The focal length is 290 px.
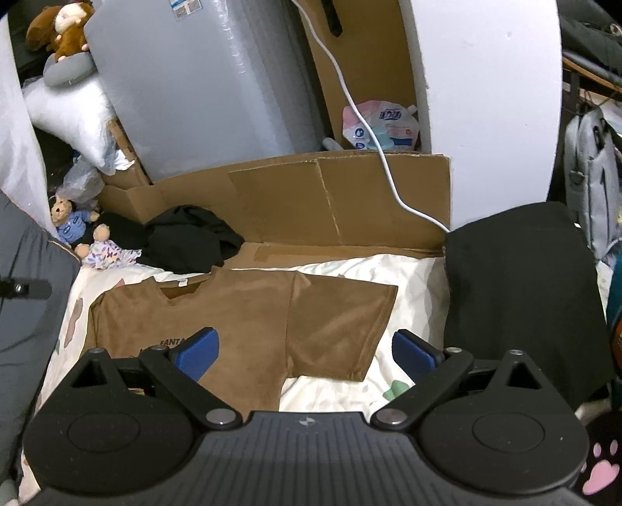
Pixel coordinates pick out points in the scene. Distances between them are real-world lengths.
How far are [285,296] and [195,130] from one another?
1.465 ft

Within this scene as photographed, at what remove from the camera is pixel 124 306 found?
2.063ft

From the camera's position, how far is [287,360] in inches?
18.19

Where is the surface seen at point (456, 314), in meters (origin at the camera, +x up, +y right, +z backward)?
(-0.066, 0.198, -0.354)

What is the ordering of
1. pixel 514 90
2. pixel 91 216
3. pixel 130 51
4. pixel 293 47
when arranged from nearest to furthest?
pixel 514 90 < pixel 130 51 < pixel 293 47 < pixel 91 216

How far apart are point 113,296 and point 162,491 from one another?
0.79 meters

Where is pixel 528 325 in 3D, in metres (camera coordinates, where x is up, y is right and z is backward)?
(-0.080, 0.290, -0.298)

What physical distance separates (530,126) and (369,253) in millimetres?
417

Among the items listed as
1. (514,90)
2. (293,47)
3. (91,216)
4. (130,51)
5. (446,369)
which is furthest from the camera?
(91,216)

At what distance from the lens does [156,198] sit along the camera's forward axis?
768 mm

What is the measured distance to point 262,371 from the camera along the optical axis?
462 millimetres

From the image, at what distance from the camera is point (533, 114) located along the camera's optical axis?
306mm

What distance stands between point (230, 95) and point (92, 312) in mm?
650

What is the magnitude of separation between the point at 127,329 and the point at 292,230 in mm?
476

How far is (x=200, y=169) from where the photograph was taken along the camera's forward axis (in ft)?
2.25

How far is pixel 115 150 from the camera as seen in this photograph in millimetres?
659

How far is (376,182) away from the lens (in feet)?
1.64

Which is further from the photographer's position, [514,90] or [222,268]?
[222,268]

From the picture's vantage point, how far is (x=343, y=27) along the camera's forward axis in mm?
537

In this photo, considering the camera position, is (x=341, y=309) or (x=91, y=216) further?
(x=91, y=216)

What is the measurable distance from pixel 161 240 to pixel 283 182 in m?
0.37

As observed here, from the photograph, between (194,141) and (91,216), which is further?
(91,216)

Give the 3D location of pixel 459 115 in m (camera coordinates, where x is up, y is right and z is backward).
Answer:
(0.231, 0.230, -0.361)
